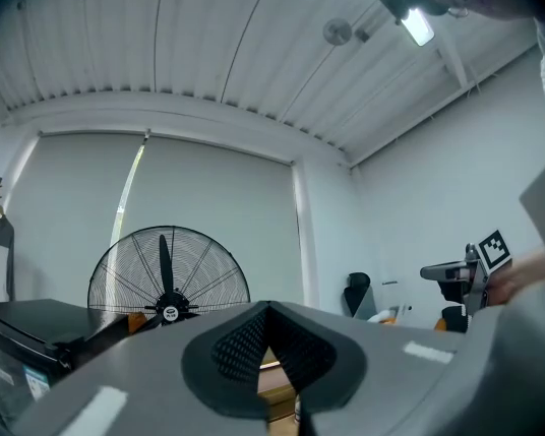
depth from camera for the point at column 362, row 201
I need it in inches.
Around 82.2 in.
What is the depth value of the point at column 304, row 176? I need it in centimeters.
Around 176.5 cm.
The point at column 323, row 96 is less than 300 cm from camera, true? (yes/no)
Yes.
